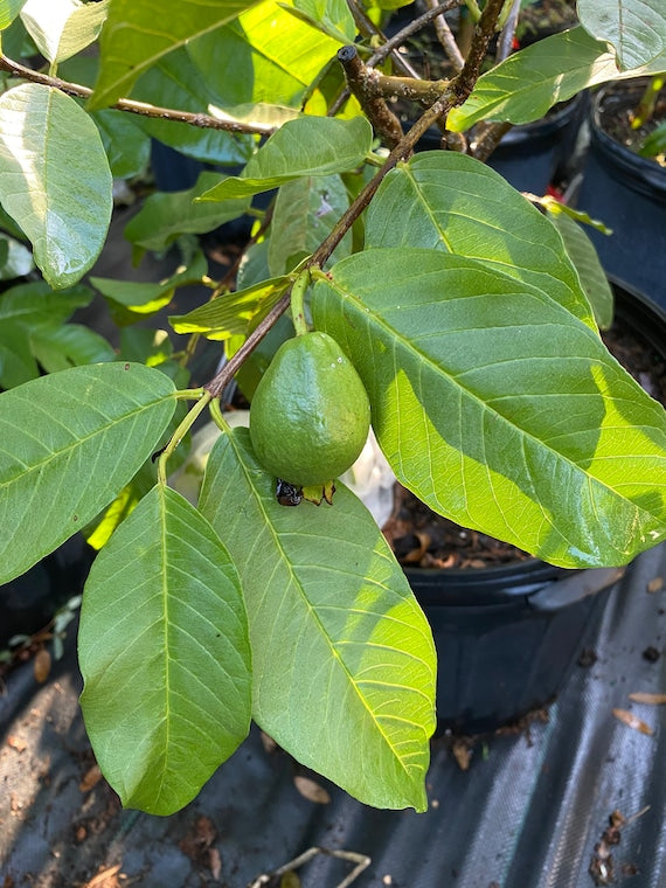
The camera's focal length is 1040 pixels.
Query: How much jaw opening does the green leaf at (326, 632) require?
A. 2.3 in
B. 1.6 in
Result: A
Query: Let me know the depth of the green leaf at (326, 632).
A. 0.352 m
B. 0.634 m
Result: A
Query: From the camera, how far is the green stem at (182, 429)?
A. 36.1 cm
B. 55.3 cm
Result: A
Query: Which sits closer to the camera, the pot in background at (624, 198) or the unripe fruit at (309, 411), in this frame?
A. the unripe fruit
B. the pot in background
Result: A
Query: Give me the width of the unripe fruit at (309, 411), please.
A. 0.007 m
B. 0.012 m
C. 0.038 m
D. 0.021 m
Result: C
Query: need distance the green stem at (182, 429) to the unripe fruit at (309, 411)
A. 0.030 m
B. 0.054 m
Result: B
